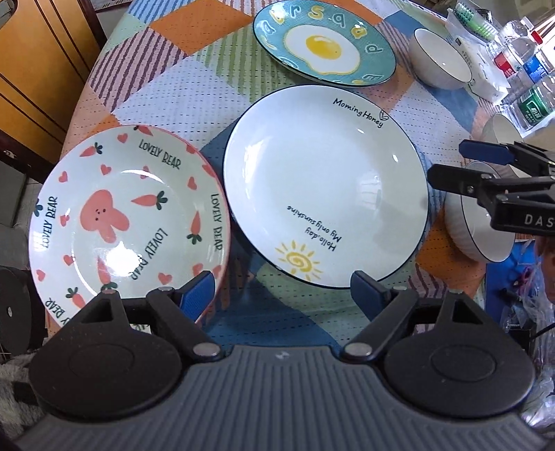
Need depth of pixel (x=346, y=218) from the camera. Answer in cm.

23.7cm

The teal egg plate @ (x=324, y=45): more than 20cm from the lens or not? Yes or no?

yes

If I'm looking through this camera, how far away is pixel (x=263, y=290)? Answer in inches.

8.4in

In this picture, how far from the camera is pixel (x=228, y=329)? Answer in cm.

19.7cm

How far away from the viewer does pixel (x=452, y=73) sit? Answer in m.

0.310m

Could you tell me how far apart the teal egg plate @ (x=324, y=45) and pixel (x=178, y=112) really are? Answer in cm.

21.8cm

